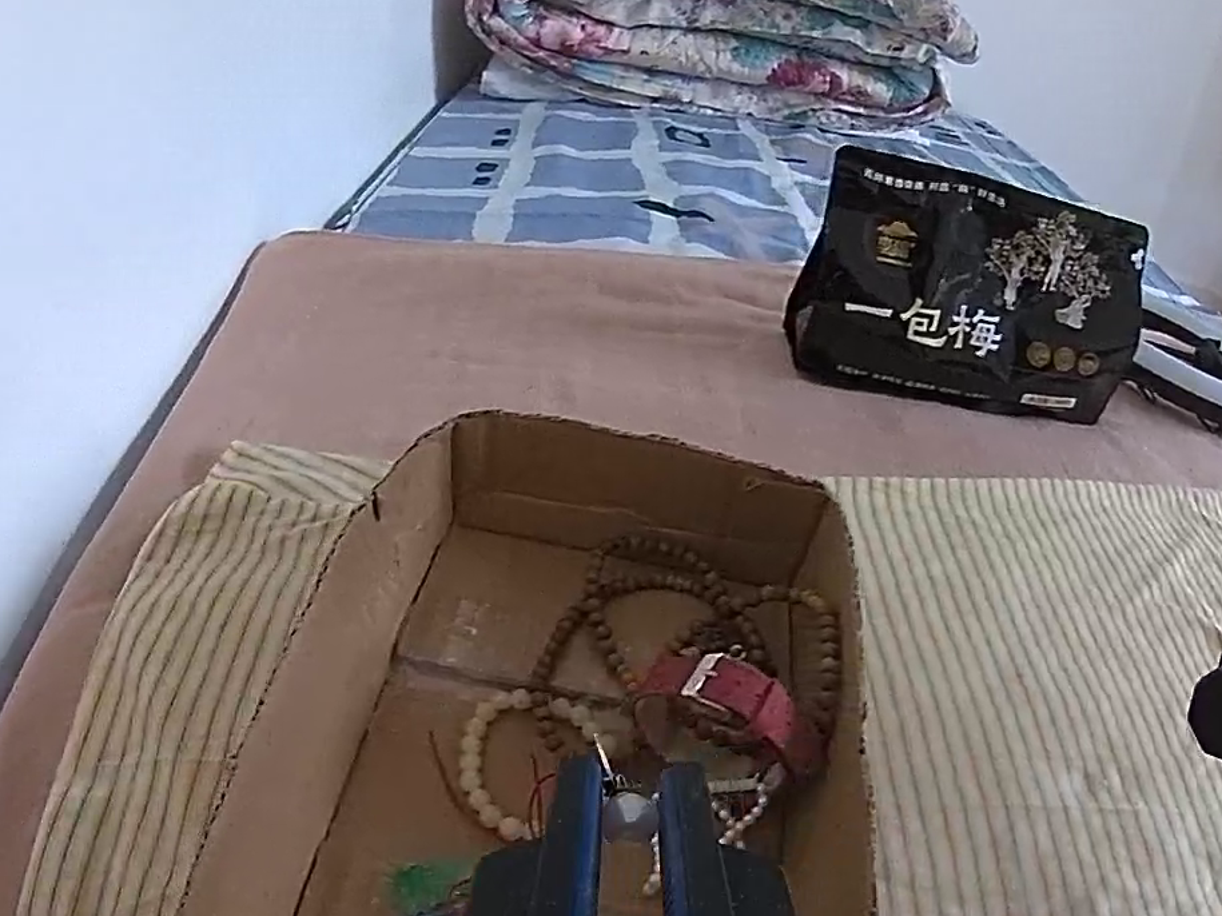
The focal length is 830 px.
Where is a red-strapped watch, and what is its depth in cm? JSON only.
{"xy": [720, 688], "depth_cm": 25.1}
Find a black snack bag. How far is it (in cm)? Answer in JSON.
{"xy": [950, 285], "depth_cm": 46.2}
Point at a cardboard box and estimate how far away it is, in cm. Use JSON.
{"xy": [437, 597], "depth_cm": 32.9}
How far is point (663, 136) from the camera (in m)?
0.931
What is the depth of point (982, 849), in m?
0.279
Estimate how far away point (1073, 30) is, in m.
1.268
